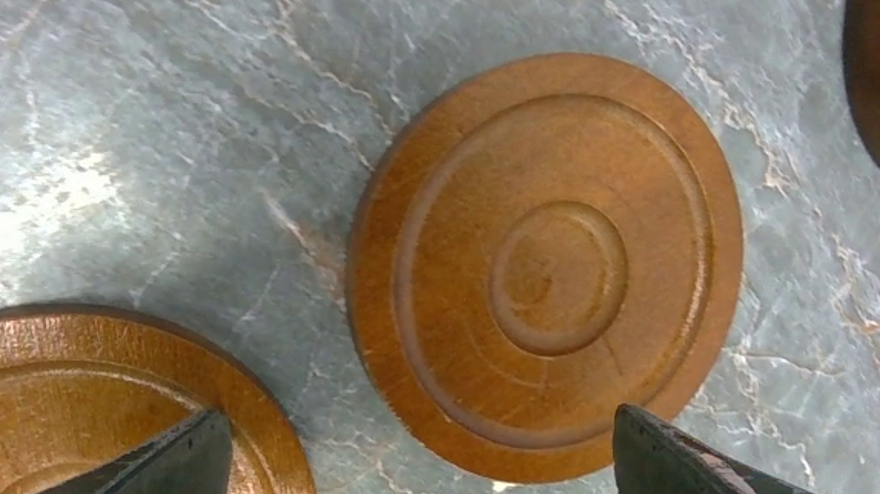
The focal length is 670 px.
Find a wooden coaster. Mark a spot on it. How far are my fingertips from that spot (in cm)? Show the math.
Where the fingertips would meet: at (418, 424), depth ≈ 14.9 cm
Wooden coaster: at (545, 267), depth ≈ 17.1 cm
Ahead = object depth - fingertip depth = 17.1 - 14.9 = 2.2 cm
Right of the fingertips ≈ 3.3 cm
Down from the fingertips ≈ -3.7 cm
Total distance = √(ahead² + right² + down²) = √(2.2² + 3.3² + (-3.7)²) = 5.4 cm
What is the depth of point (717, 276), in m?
0.183
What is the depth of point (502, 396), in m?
0.175
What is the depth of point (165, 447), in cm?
11.7
